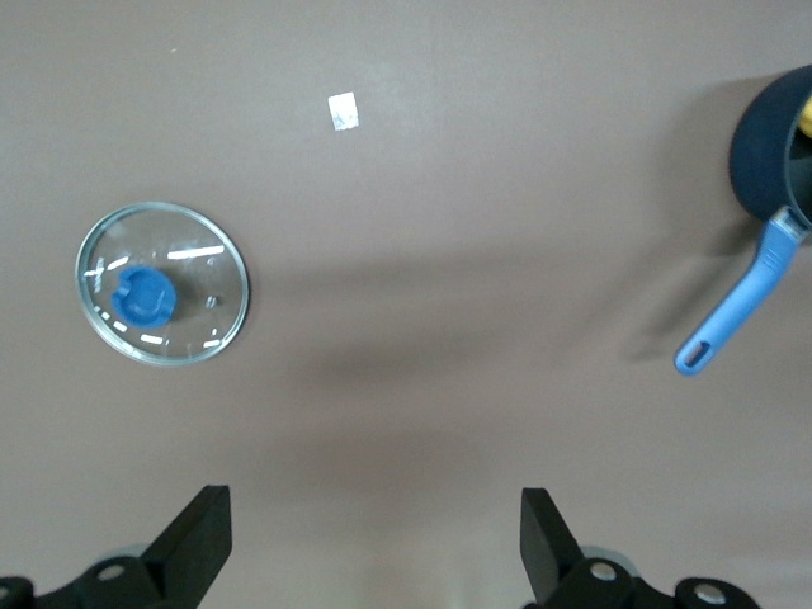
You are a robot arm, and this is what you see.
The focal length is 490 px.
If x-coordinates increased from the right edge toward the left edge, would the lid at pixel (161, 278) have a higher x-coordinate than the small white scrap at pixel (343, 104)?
yes
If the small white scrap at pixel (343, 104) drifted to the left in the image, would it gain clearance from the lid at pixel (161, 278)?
no
